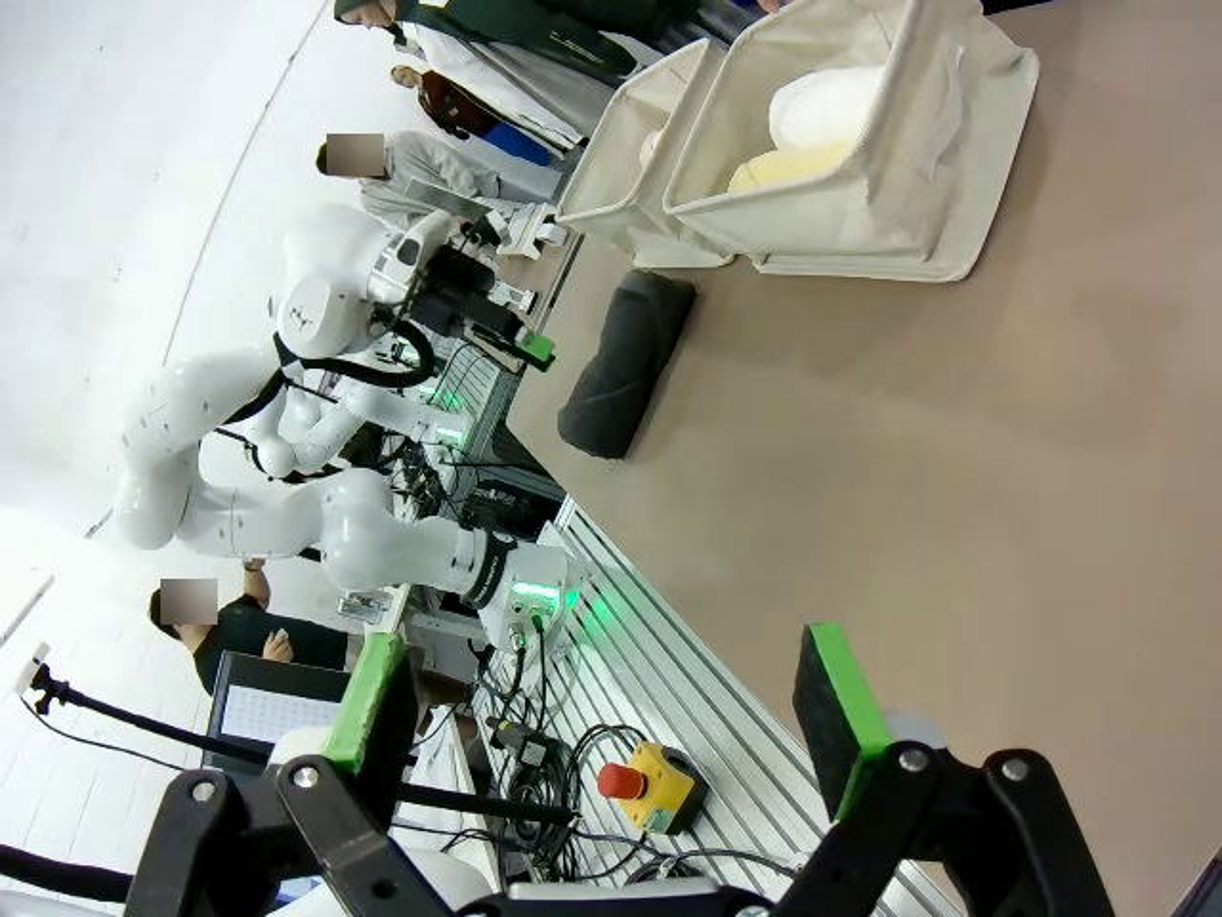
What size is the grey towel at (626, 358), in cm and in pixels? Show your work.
Actual span ≈ 20.7 cm
Edge pixels: (585, 451), (664, 277)
Span in the image = √((664 - 585)² + (451 - 277)²) = 191 px
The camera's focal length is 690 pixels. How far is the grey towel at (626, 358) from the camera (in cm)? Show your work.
Distance from the camera = focal length × actual span / span in the image = 690 × 20.7 / 191 = 74.8 cm
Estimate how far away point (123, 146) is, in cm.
382.4
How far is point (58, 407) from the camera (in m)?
3.99
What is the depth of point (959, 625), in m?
0.35
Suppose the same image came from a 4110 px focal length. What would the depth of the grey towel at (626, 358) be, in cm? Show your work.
Distance from the camera = focal length × actual span / span in the image = 4110 × 20.7 / 191 = 445.4 cm
